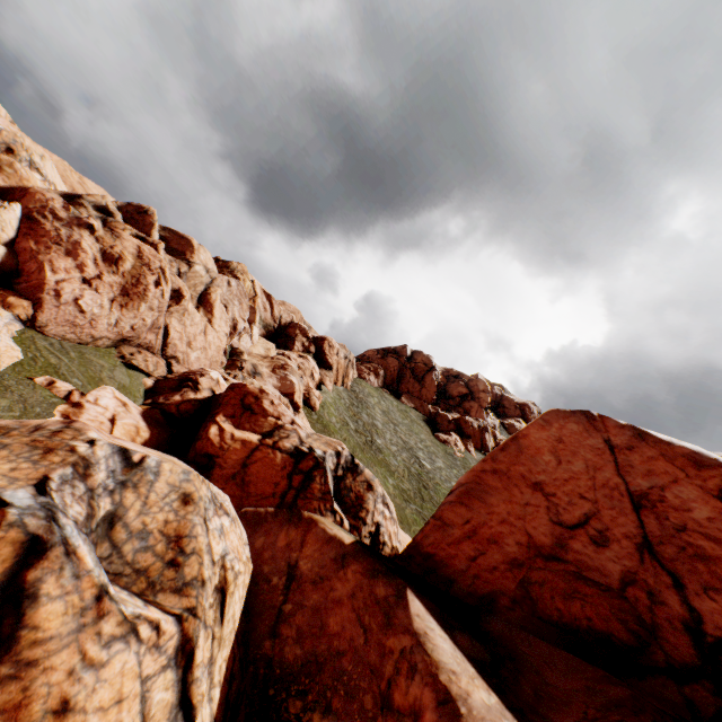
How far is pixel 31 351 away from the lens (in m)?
13.7

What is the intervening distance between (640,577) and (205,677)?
16.0 m

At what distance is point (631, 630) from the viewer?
13.1 m

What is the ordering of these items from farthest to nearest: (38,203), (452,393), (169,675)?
(452,393)
(38,203)
(169,675)

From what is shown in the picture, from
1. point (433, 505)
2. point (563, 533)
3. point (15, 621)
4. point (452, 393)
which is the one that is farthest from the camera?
point (452, 393)

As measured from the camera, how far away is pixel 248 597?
433 inches

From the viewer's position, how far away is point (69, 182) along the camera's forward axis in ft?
250

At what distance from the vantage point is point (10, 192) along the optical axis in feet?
57.1

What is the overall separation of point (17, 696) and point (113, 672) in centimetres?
118

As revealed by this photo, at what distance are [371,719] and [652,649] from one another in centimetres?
1138

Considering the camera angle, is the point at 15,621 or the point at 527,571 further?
the point at 527,571

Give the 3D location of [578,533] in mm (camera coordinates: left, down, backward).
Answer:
(-9362, 7417, -15562)

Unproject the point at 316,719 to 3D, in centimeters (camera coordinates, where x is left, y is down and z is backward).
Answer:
(109, 874, -880)

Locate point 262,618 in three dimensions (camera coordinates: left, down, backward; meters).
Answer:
(2.89, 7.54, -10.55)

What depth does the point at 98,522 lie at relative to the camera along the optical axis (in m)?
6.89

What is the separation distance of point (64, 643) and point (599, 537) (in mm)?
17913

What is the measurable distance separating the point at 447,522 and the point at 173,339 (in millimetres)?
17687

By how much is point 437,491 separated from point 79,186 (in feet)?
311

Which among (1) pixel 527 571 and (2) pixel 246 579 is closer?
(2) pixel 246 579

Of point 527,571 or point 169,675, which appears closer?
point 169,675

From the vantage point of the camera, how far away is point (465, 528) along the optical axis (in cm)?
1582

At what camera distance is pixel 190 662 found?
22.5 ft

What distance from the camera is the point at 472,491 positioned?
1711 centimetres
